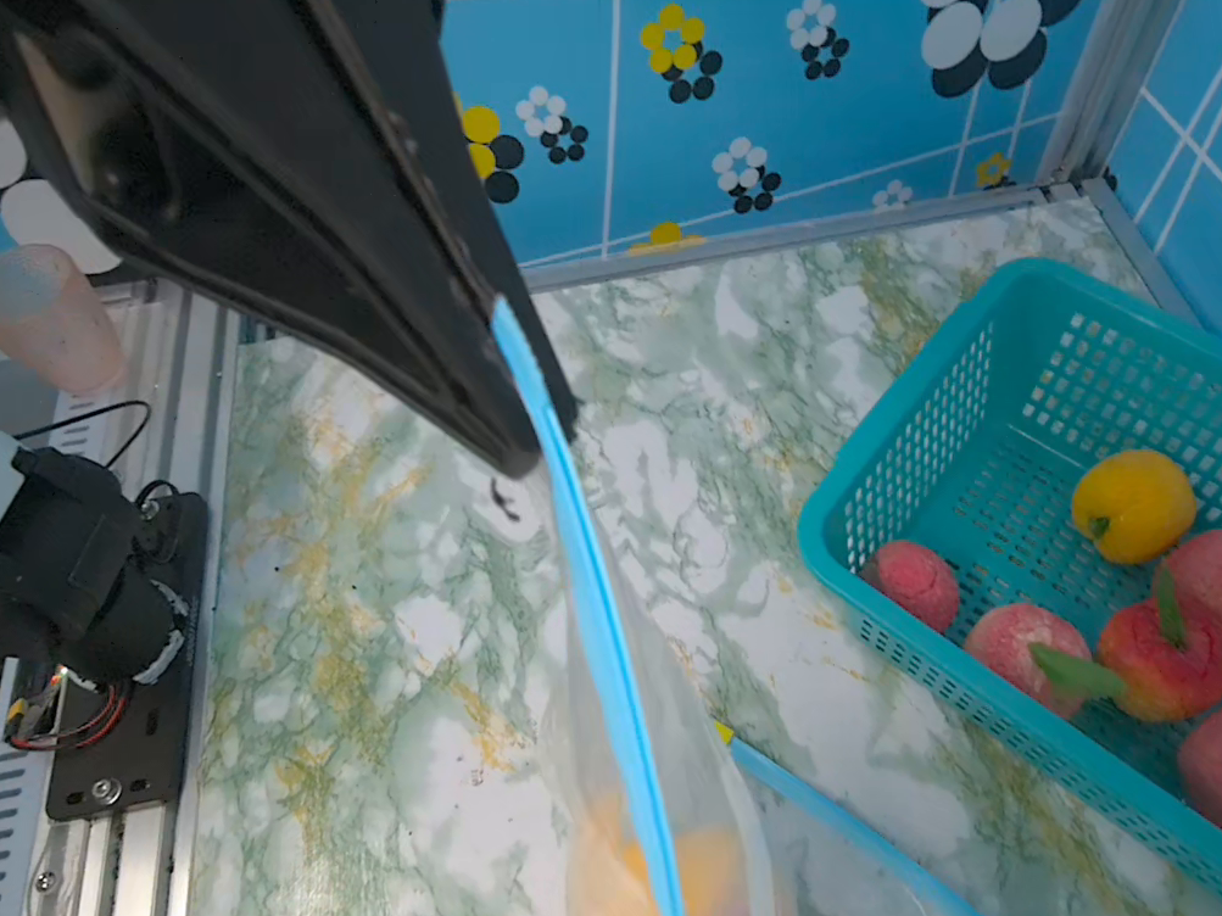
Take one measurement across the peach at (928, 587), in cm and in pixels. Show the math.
Real size ≈ 5.4 cm
Endpoints: (878, 550), (958, 610)
Size in the image = √((958 - 878)² + (610 - 550)²) = 100 px
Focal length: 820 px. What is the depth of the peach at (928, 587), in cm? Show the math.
Depth = focal length · real size / size in the image = 820 · 5.4 / 100 = 44.3 cm
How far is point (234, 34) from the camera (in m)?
0.085
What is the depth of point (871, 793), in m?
0.462
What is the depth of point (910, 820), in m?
0.455
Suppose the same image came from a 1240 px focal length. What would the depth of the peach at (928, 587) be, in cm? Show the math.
Depth = focal length · real size / size in the image = 1240 · 5.4 / 100 = 67.0 cm
